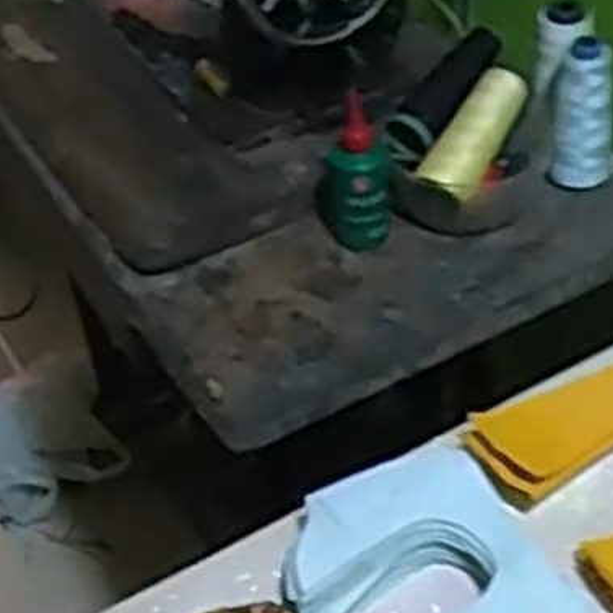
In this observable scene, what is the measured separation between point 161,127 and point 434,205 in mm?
270

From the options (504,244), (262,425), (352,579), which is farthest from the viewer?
(504,244)

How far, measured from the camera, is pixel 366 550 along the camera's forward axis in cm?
67.3

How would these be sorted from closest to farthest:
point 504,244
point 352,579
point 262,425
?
1. point 352,579
2. point 262,425
3. point 504,244

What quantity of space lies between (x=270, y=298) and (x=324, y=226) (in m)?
0.081

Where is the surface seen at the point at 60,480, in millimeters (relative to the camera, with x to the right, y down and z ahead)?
(-332, 235, 1717)

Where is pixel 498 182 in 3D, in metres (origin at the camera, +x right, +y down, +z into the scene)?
(0.141, -0.091, 0.924)

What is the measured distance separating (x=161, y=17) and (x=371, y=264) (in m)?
0.416

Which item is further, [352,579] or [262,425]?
[262,425]

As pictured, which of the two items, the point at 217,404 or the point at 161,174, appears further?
the point at 161,174

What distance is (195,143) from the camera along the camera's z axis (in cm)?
103.0

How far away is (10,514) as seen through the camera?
1.712 metres

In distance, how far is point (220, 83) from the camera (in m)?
1.051

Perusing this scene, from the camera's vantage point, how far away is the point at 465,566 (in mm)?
685

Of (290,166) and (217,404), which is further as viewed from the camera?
(290,166)

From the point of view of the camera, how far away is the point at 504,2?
45.86 inches

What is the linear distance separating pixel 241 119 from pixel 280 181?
8.3cm

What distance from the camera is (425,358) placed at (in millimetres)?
854

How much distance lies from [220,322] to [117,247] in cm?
11.5

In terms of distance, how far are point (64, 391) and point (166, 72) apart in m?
0.776

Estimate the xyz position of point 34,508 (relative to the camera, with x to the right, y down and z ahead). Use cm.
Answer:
(-36.7, 27.3, 171.7)

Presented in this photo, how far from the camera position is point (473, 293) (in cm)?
88.9

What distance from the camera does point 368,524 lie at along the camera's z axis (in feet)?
2.245
